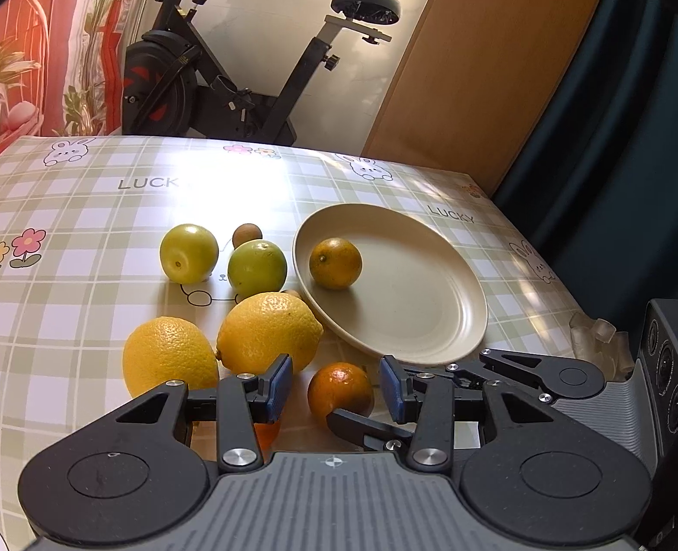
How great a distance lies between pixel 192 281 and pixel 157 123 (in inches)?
42.27

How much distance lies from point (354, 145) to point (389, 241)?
1.123 m

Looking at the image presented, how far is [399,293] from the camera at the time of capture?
0.296 m

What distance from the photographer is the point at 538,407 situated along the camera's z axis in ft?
0.232

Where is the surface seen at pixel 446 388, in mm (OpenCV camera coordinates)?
(34, 35, 93)

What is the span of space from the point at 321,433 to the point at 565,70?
2.418 ft

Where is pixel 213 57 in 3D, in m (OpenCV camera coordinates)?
(-0.402, -0.710, 0.819)

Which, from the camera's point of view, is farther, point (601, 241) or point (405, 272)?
point (601, 241)

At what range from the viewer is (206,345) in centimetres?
16.4

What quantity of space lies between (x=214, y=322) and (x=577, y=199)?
629 millimetres

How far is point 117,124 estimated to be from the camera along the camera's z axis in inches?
33.36

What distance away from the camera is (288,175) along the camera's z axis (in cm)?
38.9

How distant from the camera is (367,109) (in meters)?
1.225

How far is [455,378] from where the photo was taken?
0.167 metres

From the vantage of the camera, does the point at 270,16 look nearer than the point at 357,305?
No

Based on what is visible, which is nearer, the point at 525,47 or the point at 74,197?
the point at 74,197

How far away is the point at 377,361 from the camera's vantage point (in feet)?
0.785
